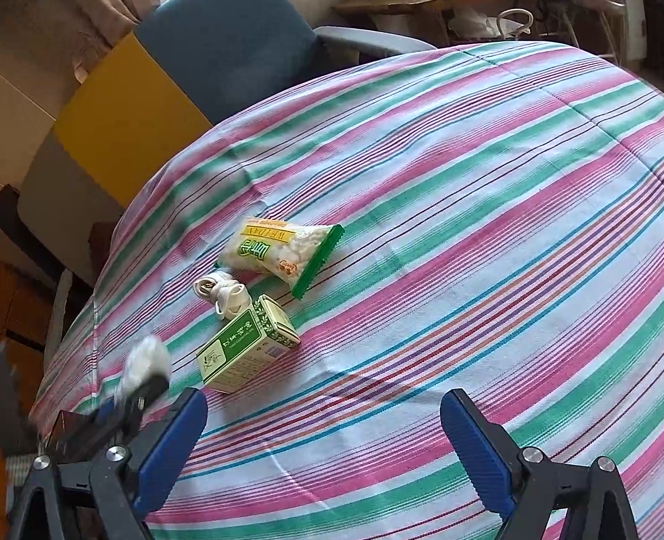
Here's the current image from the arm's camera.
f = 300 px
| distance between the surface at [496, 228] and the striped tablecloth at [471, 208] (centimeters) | 2.5 |
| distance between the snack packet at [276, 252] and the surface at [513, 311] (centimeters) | 16.5 |
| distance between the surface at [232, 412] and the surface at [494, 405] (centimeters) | 17.9 |
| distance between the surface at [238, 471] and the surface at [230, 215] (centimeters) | 24.8 |
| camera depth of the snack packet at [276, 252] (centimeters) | 21.8 |
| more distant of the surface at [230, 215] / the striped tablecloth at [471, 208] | surface at [230, 215] |
